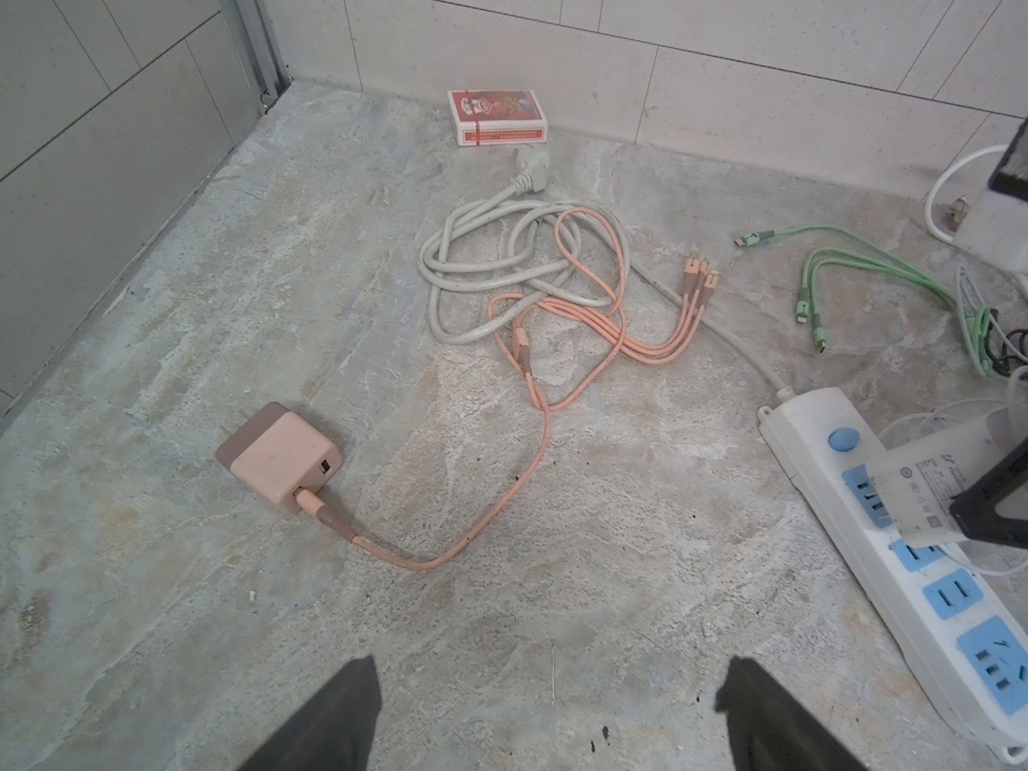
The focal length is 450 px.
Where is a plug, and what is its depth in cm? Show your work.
Position in the image: (277, 455)
Edges: (242, 425), (319, 487)
Size in pixels = sqrt((319 - 242)**2 + (487 - 425)**2) = 99 px
Physical size ~ 5.1 cm
Depth = focal length * physical size / size in pixels = 450 * 5.1 / 99 = 23.2 cm
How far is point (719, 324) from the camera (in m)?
0.361
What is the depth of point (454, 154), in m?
0.435
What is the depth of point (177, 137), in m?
0.417
